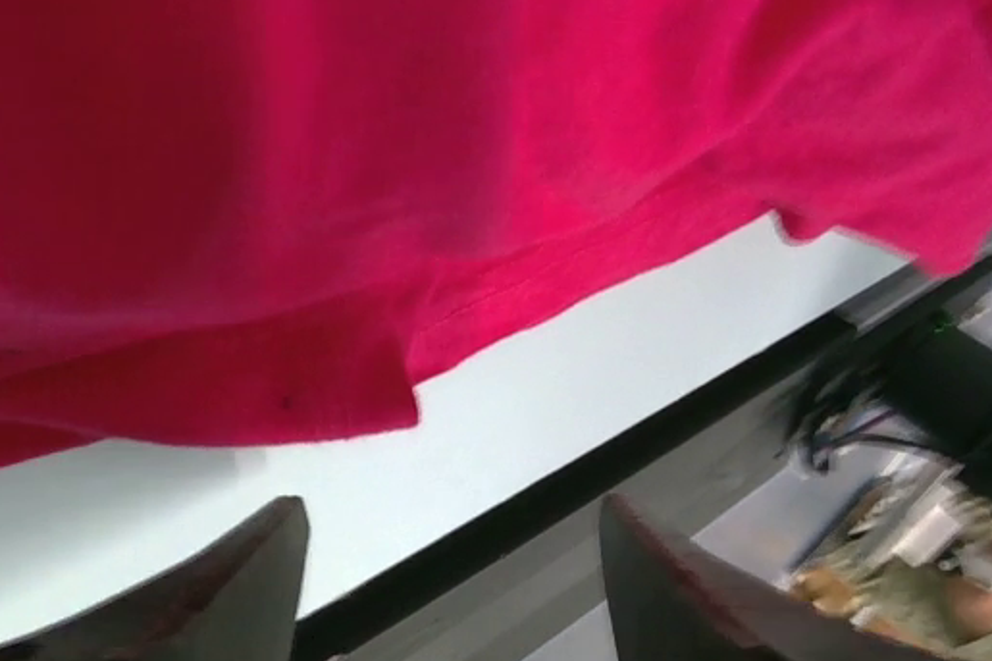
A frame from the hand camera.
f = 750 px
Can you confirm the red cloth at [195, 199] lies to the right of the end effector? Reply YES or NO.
NO.
